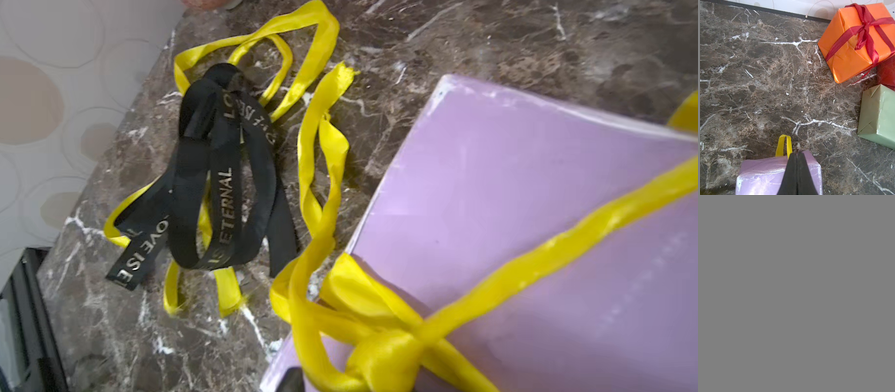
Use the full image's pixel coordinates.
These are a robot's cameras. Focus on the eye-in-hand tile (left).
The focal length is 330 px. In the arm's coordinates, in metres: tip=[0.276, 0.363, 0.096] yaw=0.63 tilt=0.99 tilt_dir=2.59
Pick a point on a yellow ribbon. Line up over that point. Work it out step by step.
Yellow ribbon: pixel (382, 361)
Where the gripper would land: (344, 381)
Offset right in the picture: about 0.018 m
Offset up in the picture: about 0.006 m
Picture right, in the arm's axes = (cos(yaw), sin(yaw)) = (cos(0.63), sin(0.63)) = (0.808, 0.589)
Picture up, in the arm's axes = (-sin(yaw), cos(yaw)) = (-0.589, 0.808)
Move = offset right * picture right + offset up * picture up = 0.018 * (0.808, 0.589) + 0.006 * (-0.589, 0.808) = (0.011, 0.015) m
Goal = tip + move = (0.276, 0.363) + (0.011, 0.015) = (0.287, 0.378) m
Length of the move = sqrt(0.011^2 + 0.015^2) = 0.019 m
Already lined up (within 0.02 m)? 0.019 < 0.02, so yes
